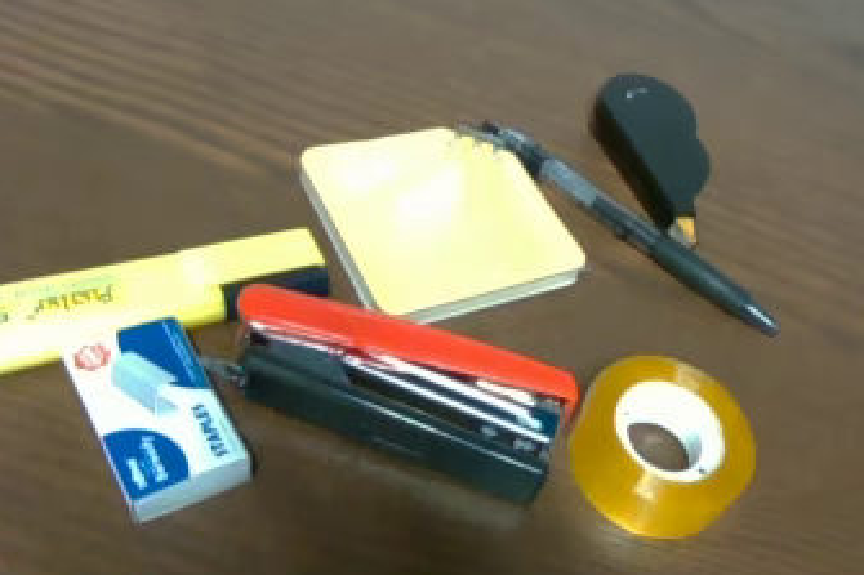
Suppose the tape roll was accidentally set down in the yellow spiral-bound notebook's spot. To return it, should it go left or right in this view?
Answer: right
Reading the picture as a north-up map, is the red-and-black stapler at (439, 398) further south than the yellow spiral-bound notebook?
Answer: yes
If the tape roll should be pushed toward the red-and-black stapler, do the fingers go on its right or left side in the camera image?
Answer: right
